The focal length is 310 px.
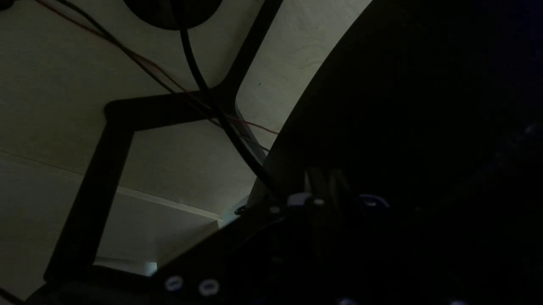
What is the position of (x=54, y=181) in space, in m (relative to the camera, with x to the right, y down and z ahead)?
(-0.379, 0.049, 0.544)

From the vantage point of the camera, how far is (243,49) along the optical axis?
45.7 centimetres

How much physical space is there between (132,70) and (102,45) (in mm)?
47

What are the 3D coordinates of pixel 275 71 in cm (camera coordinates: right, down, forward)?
(0.7, -13.3, 50.4)

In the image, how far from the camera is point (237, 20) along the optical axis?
1.402 ft

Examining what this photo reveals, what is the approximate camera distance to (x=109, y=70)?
0.426 meters

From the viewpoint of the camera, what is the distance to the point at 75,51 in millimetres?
396

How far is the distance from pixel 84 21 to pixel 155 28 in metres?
0.079

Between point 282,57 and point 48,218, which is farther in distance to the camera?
point 48,218

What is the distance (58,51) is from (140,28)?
10.6 centimetres

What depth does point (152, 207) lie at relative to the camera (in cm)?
69.0

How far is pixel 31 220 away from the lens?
0.604m

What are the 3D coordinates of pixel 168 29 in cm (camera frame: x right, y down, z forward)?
(-13.5, -16.2, 40.7)

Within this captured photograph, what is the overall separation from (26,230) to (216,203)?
0.381m

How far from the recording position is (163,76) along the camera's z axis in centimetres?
45.3

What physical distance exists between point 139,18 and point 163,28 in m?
0.030

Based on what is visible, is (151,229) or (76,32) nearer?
(76,32)

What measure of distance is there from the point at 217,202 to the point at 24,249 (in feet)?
1.374

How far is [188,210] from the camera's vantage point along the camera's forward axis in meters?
0.735

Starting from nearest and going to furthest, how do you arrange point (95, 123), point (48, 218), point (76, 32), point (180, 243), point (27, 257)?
point (76, 32), point (95, 123), point (48, 218), point (27, 257), point (180, 243)

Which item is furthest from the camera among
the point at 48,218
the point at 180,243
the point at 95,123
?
the point at 180,243

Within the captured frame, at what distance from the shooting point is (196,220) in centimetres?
78.0

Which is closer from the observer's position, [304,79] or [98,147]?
[98,147]
